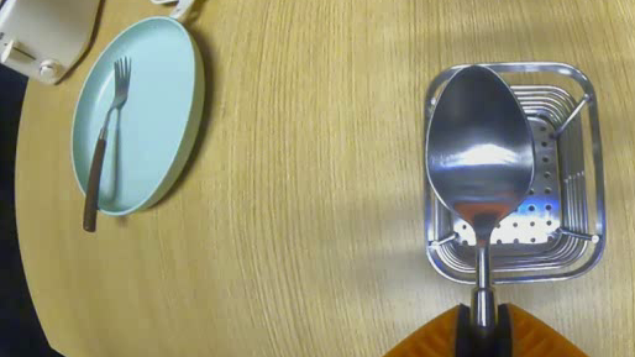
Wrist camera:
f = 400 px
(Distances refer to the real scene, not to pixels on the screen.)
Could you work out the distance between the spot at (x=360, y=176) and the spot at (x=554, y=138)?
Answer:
approximately 14.3 centimeters
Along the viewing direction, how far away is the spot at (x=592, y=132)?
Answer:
approximately 22.6 centimeters
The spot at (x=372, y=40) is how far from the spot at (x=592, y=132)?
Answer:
approximately 18.8 centimeters
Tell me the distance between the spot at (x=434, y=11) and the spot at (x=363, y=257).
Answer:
approximately 22.3 centimeters
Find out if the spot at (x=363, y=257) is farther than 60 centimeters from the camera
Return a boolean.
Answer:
false
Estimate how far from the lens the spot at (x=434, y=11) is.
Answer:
approximately 28.3 centimeters
